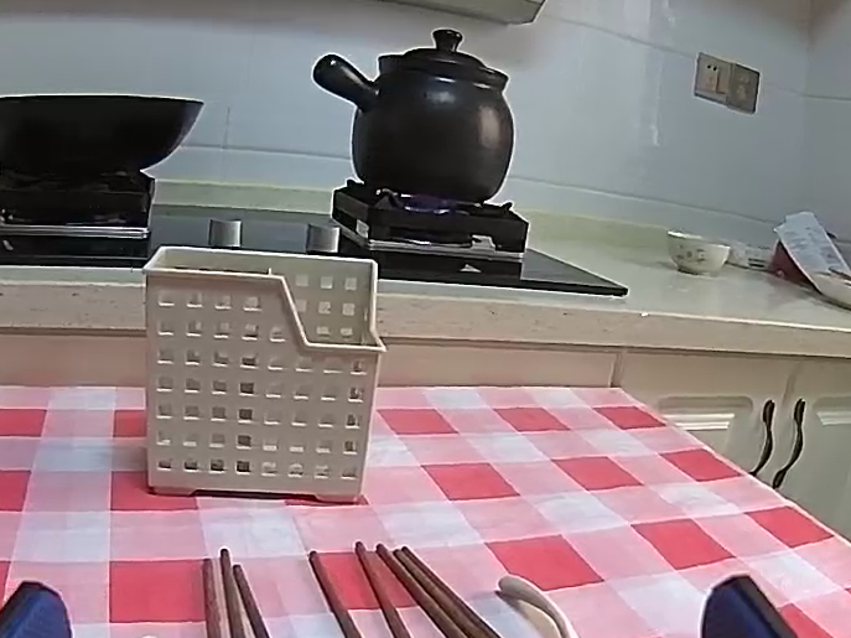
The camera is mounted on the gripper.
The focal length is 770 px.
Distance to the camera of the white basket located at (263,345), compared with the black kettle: closer.
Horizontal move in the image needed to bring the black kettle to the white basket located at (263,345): left.
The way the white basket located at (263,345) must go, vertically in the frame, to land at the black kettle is up.
